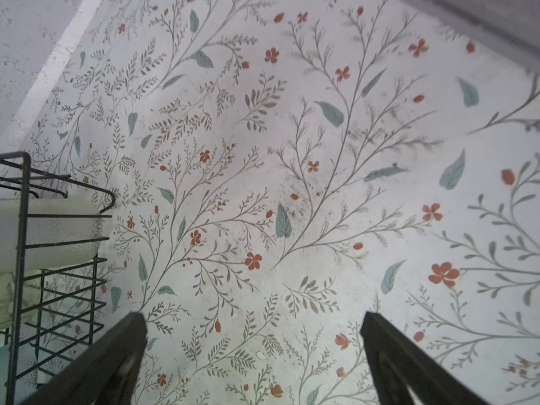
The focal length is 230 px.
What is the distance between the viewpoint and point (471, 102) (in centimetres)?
19.0

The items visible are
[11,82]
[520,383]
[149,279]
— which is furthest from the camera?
[11,82]

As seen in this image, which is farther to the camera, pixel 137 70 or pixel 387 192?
pixel 137 70

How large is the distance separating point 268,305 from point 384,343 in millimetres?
162

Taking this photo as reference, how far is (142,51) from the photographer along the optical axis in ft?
0.997

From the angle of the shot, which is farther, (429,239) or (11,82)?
(11,82)

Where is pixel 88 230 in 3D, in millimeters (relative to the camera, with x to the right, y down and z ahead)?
(-218, 31, 257)

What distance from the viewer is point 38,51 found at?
35.8cm

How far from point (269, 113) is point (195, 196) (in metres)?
0.124

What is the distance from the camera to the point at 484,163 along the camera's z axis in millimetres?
185

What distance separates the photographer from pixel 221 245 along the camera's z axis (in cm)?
25.1

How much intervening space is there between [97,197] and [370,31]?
0.390 metres

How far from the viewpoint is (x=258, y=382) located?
230mm

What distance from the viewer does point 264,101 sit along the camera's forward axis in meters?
0.243

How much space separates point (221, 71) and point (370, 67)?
0.162m

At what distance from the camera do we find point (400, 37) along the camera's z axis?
0.680 ft

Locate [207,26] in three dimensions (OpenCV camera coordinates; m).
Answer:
(-0.078, -0.206, 0.272)

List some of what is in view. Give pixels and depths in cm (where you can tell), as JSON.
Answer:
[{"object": "table", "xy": [284, 140], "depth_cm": 23.5}, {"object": "pale cup", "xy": [32, 234]}]
